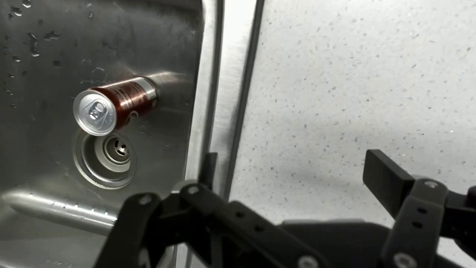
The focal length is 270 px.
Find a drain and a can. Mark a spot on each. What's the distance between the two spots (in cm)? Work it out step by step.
Drain: pixel (105, 155), depth ≈ 47.1 cm
Can: pixel (109, 104), depth ≈ 30.1 cm
Difference across the image ≈ 11.2 cm
Depth difference = 47.1 - 30.1 = 17.0 cm
Distance = √(difference across the image² + depth difference²) = √(11.2² + 17.0²) = 20.4 cm
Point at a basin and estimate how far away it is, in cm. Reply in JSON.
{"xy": [81, 44], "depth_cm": 39.0}
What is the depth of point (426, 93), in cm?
22.8
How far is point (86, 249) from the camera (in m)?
0.439
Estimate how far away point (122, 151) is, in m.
0.468
